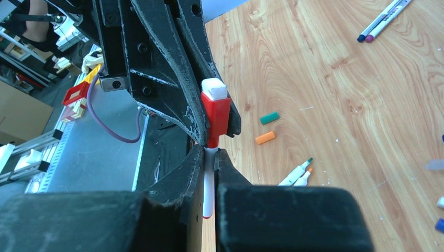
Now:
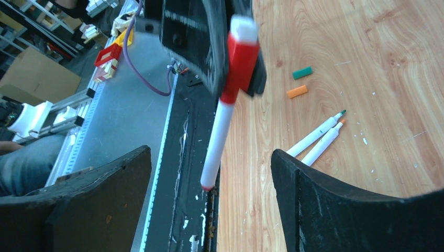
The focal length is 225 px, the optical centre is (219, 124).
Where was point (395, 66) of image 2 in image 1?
[354, 113]
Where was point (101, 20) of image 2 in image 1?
[73, 53]
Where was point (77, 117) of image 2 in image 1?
[41, 162]
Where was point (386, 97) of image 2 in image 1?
[349, 144]
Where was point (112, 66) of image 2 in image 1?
[81, 105]
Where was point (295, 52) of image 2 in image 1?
[261, 96]
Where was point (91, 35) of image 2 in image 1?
[64, 65]
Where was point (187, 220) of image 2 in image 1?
out of view
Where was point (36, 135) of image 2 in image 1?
out of view
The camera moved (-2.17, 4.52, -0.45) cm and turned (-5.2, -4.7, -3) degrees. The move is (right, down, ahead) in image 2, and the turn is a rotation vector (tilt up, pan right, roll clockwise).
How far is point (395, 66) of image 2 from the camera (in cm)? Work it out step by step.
Match in image 1: (354, 113)
Lens distortion: small
Corrected for the turn = (354, 113) rotated by (5.2, 4.7, 3) degrees = (383, 99)
Shift in y = 99 - 66 = 33 px
Pixels from centre = 99 - 124 = -25 px
Depth = (focal length × move down - pixels from centre × move ahead) / shift = (225 × 4.52 - (-25) × (-0.45)) / 33 = (1017 - 11.25) / 33 = 1005.75 / 33 = 30.5 cm
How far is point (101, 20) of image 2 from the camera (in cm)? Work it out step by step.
Match in image 1: (73, 53)
Lens distortion: small
Corrected for the turn = (73, 53) rotated by (5.2, 4.7, 3) degrees = (98, 27)
Shift in y = 27 - 20 = 7 px, too small to triangulate
Depth by eye ≈ 133.6 cm
